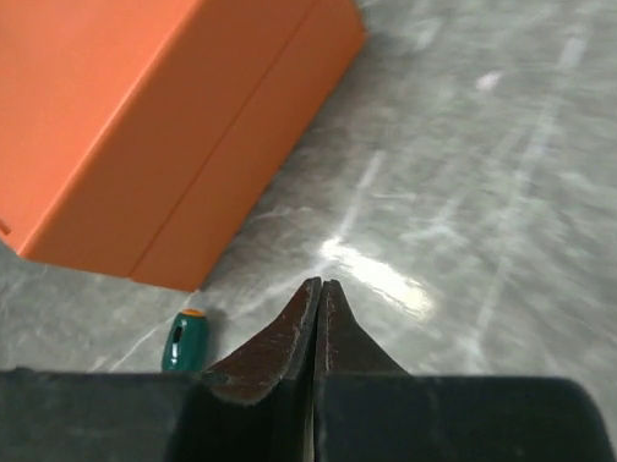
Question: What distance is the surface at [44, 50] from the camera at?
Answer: 26.1cm

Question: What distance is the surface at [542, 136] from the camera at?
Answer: 30.4cm

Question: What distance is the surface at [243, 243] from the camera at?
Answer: 36.0cm

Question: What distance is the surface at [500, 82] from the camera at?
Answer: 32.2cm

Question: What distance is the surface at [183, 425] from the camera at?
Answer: 3.3cm

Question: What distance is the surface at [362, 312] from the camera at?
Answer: 31.7cm

